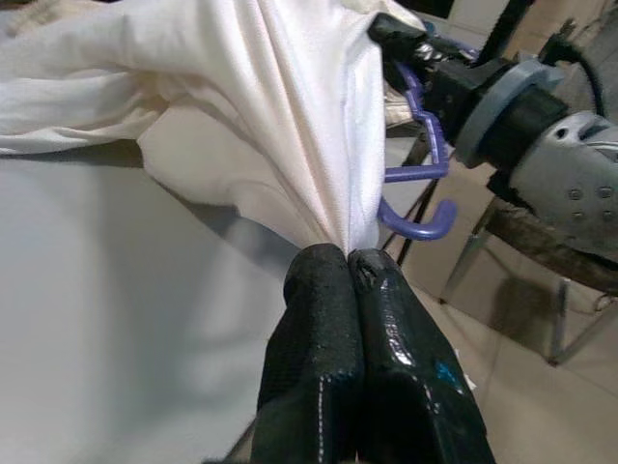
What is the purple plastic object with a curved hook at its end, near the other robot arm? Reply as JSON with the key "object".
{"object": "clothes hanger"}
By what amount is the spot at 505,168 deeper than the spot at 368,365? Answer in a sentence.
The gap is 0.155 m.
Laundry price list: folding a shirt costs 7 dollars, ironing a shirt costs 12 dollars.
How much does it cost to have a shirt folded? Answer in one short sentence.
Folding a shirt costs 7 dollars.
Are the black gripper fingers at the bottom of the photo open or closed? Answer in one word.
Closed
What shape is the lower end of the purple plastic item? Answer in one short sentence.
It is curved into a hook shape.
Of the two, the white fabric at pixel 270,106 and the spot at 479,72, which one is farther back? Answer in a sentence.
The more distant is the spot at 479,72.
